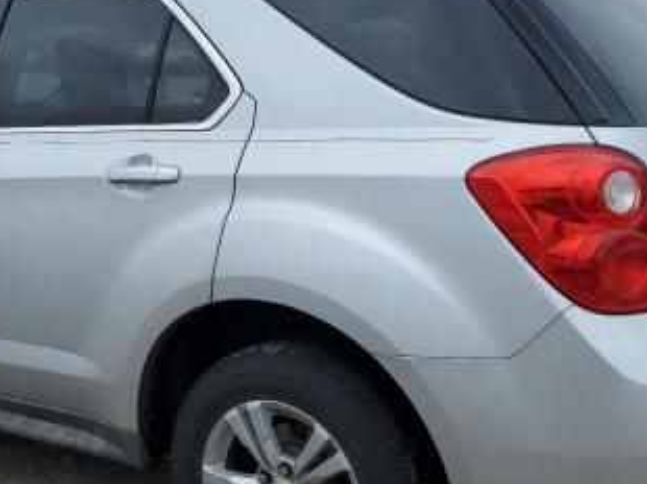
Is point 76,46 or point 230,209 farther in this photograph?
point 76,46

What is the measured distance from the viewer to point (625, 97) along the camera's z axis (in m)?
2.59

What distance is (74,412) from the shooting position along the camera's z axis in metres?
3.24

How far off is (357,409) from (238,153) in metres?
0.71

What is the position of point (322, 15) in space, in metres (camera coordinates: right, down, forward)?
(-0.01, -0.57, 2.84)

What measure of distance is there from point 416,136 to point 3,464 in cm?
230

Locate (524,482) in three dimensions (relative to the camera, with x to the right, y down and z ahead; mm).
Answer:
(444, 533, 2478)

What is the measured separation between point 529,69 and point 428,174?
324 mm

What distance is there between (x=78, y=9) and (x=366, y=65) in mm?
1068

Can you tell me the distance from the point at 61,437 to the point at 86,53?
114cm

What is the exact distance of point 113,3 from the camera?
3255 mm

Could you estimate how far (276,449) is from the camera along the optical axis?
2809 millimetres

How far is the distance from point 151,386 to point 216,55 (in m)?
0.92

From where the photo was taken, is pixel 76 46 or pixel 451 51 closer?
pixel 451 51

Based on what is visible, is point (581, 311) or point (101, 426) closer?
point (581, 311)

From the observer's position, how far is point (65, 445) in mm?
3258

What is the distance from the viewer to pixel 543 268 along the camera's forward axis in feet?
7.88

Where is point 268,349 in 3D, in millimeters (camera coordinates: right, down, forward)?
(-140, 271, 2803)

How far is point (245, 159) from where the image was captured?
2801 millimetres

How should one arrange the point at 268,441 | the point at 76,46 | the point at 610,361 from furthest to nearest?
the point at 76,46, the point at 268,441, the point at 610,361

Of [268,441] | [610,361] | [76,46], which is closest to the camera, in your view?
[610,361]

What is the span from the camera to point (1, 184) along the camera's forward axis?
327 centimetres

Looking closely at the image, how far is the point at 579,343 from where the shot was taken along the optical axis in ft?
7.82
